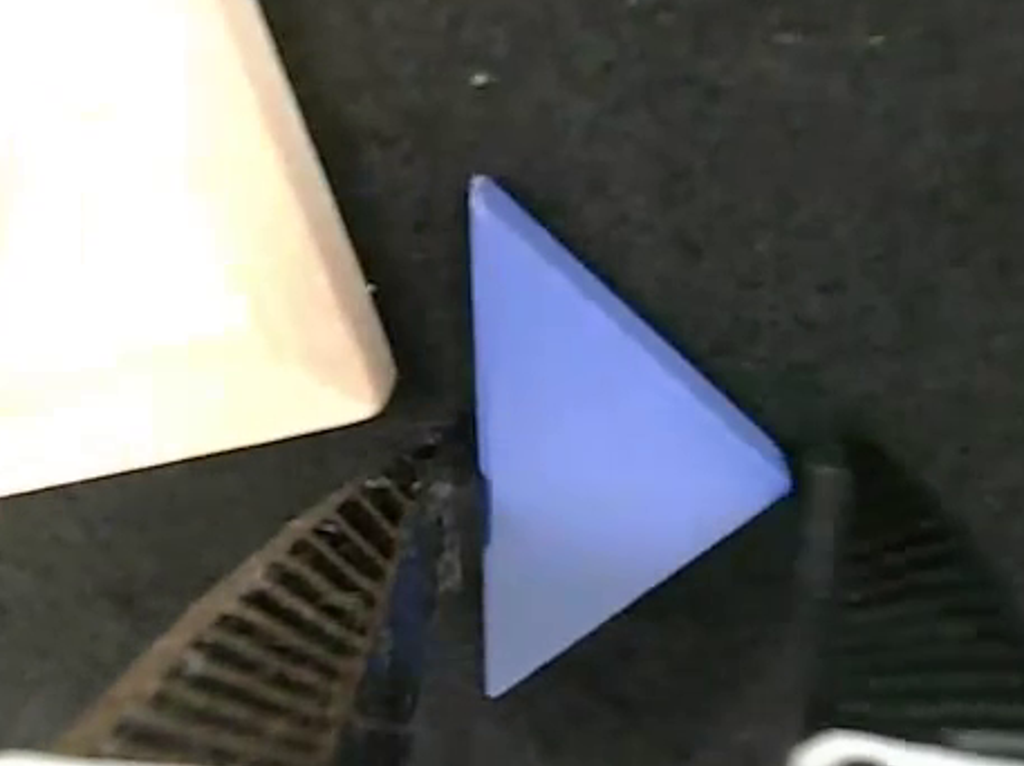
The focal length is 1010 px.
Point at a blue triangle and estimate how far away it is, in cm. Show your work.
Location: (619, 464)
Endpoints: (477, 437), (754, 426)
Size in pixels = √((754 - 477)² + (437 - 426)²) = 277 px
Actual size ≈ 3.5 cm
Distance = focal length × actual size / size in pixels = 1010 × 3.5 / 277 = 12.8 cm
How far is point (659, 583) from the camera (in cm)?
13.9
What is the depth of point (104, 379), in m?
0.128
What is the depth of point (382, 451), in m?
0.132
